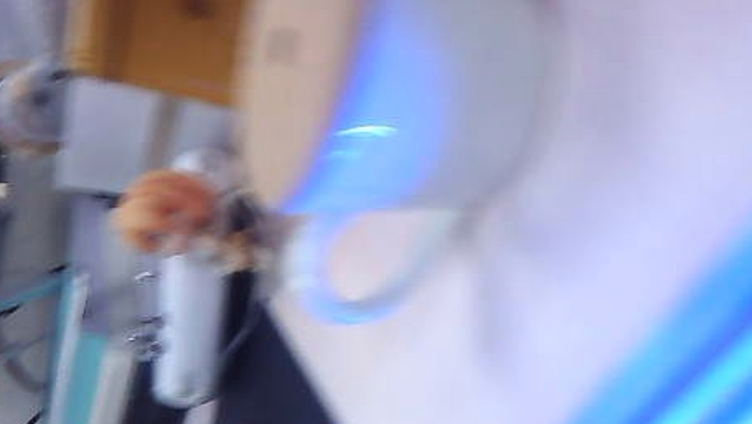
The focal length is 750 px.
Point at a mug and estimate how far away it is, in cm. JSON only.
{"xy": [390, 83], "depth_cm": 20.7}
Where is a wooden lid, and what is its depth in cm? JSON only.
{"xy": [305, 12], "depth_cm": 22.1}
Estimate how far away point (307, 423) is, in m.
0.409
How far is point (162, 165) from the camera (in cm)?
60.1
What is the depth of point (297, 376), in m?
0.428
